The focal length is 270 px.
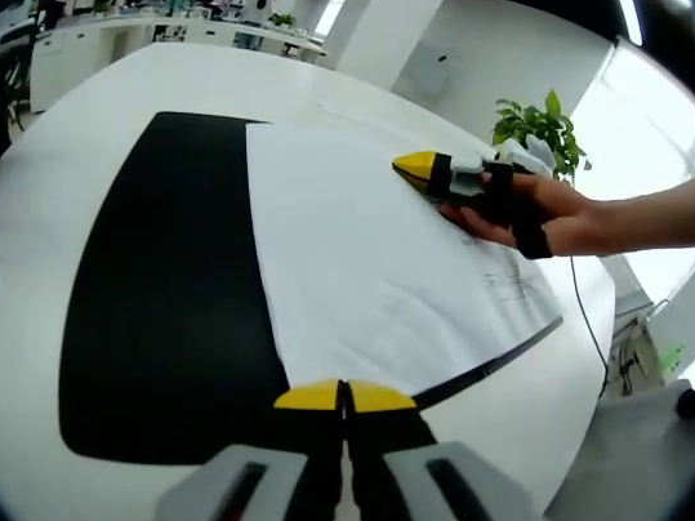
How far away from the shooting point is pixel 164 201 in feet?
0.498

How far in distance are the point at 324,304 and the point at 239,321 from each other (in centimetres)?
4.9

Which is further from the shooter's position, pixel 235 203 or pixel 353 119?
pixel 353 119

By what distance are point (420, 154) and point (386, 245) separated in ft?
0.433

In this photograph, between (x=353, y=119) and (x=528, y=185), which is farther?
(x=353, y=119)

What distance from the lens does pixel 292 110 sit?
35.7 centimetres

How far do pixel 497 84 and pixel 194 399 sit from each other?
10.502 ft

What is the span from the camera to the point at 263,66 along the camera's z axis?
53.0 centimetres

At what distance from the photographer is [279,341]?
0.127 meters

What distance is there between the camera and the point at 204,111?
258 mm

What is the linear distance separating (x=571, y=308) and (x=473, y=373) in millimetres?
345

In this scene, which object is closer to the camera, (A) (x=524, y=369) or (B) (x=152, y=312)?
(B) (x=152, y=312)

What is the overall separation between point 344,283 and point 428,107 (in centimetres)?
342.1

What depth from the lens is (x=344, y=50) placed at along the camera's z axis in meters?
2.103

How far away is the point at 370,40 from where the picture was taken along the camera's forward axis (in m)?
2.067

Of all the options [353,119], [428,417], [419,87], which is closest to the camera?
[428,417]

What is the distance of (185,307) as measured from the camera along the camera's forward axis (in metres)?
0.118

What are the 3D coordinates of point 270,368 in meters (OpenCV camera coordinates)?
(-0.037, 0.051, 0.119)

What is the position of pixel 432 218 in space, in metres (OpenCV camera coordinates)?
(0.089, -0.044, 0.273)

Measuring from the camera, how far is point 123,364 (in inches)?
3.31

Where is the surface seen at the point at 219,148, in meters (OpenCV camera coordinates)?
(-0.118, -0.103, 0.218)

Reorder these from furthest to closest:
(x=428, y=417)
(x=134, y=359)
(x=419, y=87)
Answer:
1. (x=419, y=87)
2. (x=428, y=417)
3. (x=134, y=359)

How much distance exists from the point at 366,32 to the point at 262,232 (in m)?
2.881
